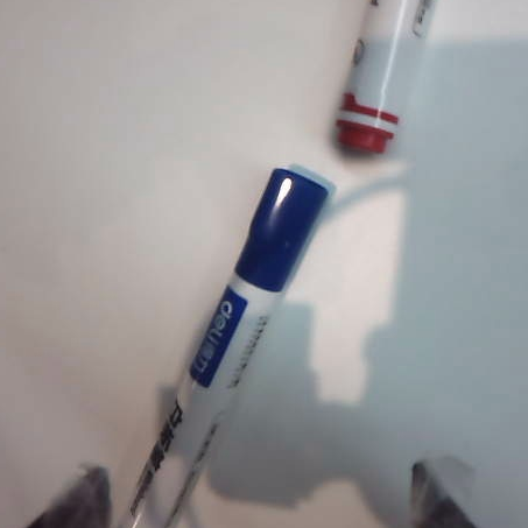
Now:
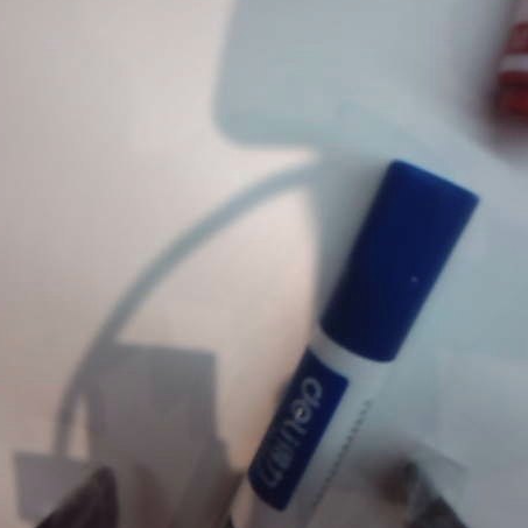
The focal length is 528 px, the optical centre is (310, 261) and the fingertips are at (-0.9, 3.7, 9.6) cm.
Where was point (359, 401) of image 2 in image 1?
[256, 316]
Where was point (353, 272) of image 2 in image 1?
[253, 236]
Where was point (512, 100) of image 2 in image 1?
[343, 136]
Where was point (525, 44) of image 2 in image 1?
[344, 105]
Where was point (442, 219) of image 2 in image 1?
[303, 202]
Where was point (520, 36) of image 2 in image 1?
[343, 101]
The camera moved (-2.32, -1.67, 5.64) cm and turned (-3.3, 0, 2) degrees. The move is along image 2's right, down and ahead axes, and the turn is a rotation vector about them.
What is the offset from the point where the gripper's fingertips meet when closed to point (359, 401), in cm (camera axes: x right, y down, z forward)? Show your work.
Match in image 1: (256, 316)
Lens distortion: small
Without the rotation = (256, 316) rotated by (3.3, 0, -2) degrees = (258, 287)
Shift in y = 287 − 401 = -114 px
Pixels from centre = 287 − 261 = 26 px
Depth = (focal length × move down − pixels from centre × move ahead) ÷ shift = (528 × (-1.67) − 26 × 5.64) ÷ (-114) = (-881.76 − 146.64) ÷ (-114) = -1028.4 ÷ (-114) = 9.0 cm
Right of the camera = (x − centre x) × depth ÷ focal length = (359 − 310) × 9.0 ÷ 528 = 0.8 cm
Down from the camera = (y − centre y) × depth ÷ focal length = (401 − 261) × 9.0 ÷ 528 = 2.4 cm
From the fingertips = (right, down, depth) − fingertips = (0.8, 2.4, 9.0) − (-0.9, 3.7, 9.6) = (1.7, -1.3, -0.6) cm
Between the fingers? maybe
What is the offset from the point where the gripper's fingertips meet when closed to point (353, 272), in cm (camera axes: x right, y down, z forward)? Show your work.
Match in image 1: (253, 236)
Lens distortion: small
Without the rotation = (253, 236) rotated by (3.3, 0, -2) degrees = (251, 207)
Shift in x = 251 − 353 = -102 px
Pixels from centre = 251 − 310 = -59 px
Depth = (focal length × move right − pixels from centre × move ahead) ÷ shift = (528 × (-2.32) − (-59) × 5.64) ÷ (-102) = (-1224.96 − (-332.76)) ÷ (-102) = -892.2 ÷ (-102) = 8.7 cm
Right of the camera = (x − centre x) × depth ÷ focal length = (353 − 310) × 8.7 ÷ 528 = 0.7 cm
Down from the camera = (y − centre y) × depth ÷ focal length = (272 − 261) × 8.7 ÷ 528 = 0.2 cm
From the fingertips = (right, down, depth) − fingertips = (0.7, 0.2, 8.7) − (-0.9, 3.7, 9.6) = (1.6, -3.5, -0.9) cm
Between the fingers? no
